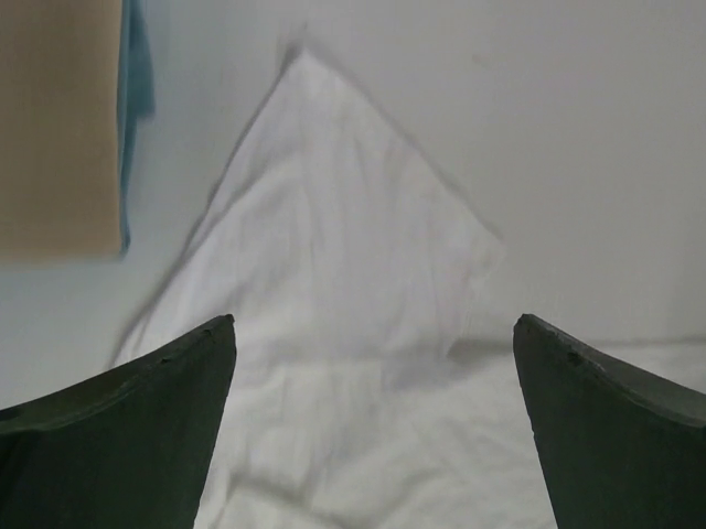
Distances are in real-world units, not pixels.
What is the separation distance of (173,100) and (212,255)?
87mm

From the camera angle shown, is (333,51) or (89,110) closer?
(89,110)

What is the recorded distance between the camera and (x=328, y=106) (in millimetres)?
279

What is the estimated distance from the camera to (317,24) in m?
0.272

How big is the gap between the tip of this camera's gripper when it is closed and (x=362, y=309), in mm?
149

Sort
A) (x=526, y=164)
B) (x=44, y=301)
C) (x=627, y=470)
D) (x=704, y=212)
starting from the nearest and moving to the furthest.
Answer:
1. (x=627, y=470)
2. (x=44, y=301)
3. (x=526, y=164)
4. (x=704, y=212)

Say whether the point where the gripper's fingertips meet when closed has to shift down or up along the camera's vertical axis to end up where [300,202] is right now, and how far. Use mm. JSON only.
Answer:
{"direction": "up", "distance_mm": 56}

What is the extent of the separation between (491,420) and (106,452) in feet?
0.949

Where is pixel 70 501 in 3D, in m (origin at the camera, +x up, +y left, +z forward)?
(-0.035, 0.041, 0.071)

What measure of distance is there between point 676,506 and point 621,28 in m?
0.335

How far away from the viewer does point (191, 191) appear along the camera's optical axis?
27.2 cm

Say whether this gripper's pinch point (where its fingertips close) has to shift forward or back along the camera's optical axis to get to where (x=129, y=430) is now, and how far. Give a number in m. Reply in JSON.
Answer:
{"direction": "back", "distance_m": 0.062}

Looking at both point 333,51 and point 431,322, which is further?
point 431,322

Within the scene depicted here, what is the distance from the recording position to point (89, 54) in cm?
18.6

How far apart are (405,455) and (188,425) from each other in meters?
0.233

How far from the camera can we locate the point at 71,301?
26.8cm

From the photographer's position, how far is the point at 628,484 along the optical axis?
0.078 meters

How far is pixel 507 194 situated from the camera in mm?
305

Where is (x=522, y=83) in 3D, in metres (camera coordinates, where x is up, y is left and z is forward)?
(0.116, -0.109, 0.298)

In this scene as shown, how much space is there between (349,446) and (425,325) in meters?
0.093

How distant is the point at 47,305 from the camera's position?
10.48 inches

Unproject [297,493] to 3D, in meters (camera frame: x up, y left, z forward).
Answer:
(-0.147, 0.035, 0.305)

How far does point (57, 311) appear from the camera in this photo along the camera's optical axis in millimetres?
267

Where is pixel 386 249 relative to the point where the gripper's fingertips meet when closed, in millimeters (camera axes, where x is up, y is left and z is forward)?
(28, -15, 146)

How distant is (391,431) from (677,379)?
0.228 metres

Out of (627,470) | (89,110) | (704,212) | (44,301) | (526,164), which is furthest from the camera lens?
(704,212)
